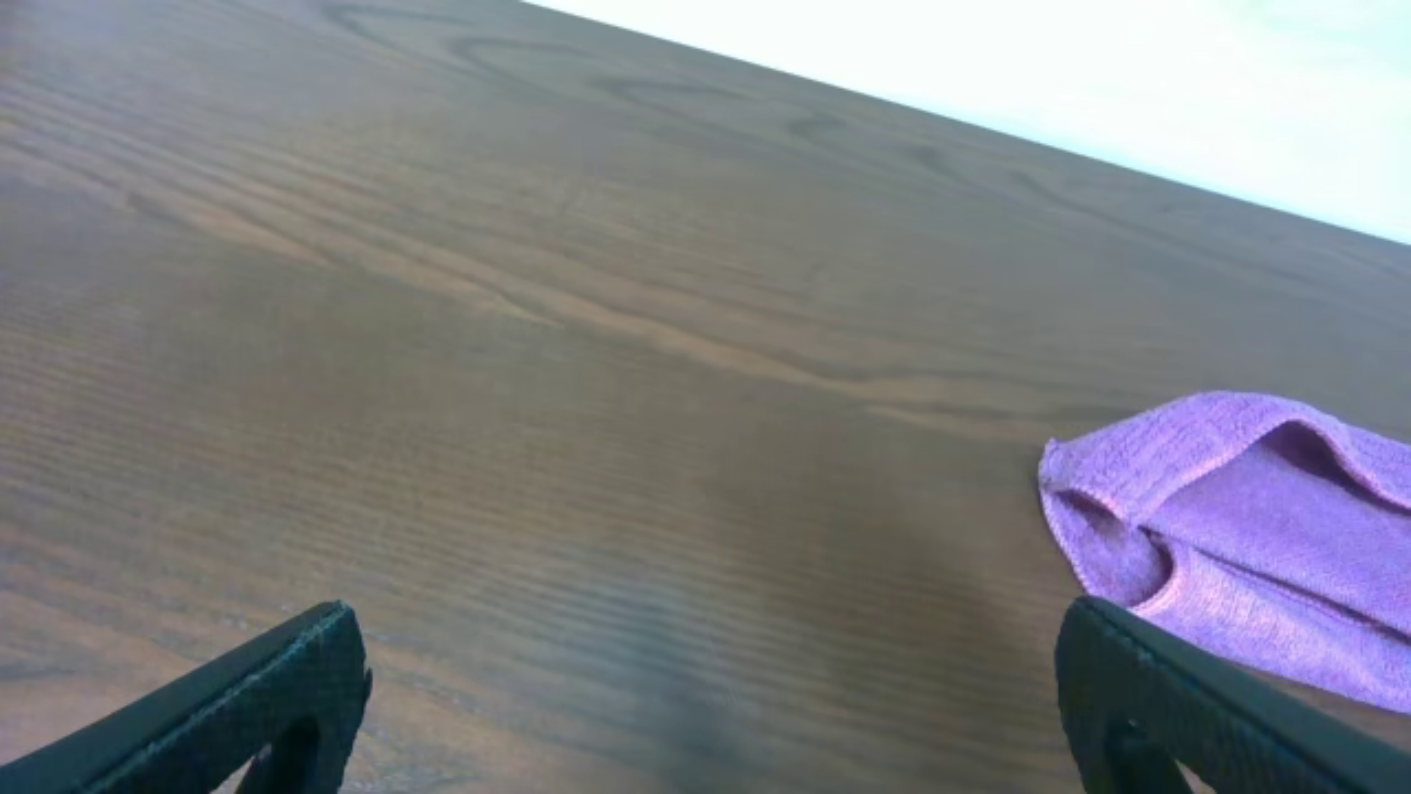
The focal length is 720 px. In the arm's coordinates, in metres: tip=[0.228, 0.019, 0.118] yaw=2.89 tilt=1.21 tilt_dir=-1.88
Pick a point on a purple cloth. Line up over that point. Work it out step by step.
Purple cloth: pixel (1226, 506)
Where the gripper would land: below the picture
Gap right in the picture: about 0.226 m
Gap up in the picture: about 0.124 m
Picture right, in the arm's axes = (cos(yaw), sin(yaw)) = (cos(2.89), sin(2.89)) = (-0.969, 0.249)
Picture up, in the arm's axes = (-sin(yaw), cos(yaw)) = (-0.249, -0.969)
Move = gap right * picture right + gap up * picture up = 0.226 * (-0.969, 0.249) + 0.124 * (-0.249, -0.969) = (-0.250, -0.064) m
Target = tip + move = (0.228, 0.019) + (-0.250, -0.064) = (-0.022, -0.045) m
Distance to move = sqrt((-0.250)^2 + (-0.064)^2) = 0.258 m
Already lined up (within 0.02 m)? 0.258 >= 0.02, so no
